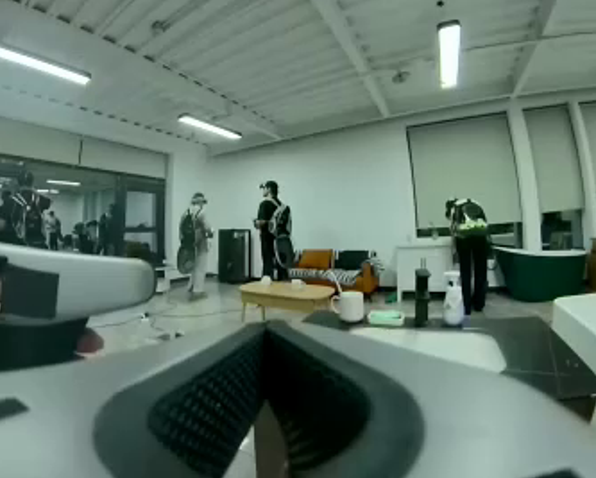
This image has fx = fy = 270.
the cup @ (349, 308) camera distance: 0.95 metres
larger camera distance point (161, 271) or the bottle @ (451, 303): point (161, 271)
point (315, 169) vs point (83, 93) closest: point (83, 93)
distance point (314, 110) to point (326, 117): 0.37 metres
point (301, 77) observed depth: 3.04 metres
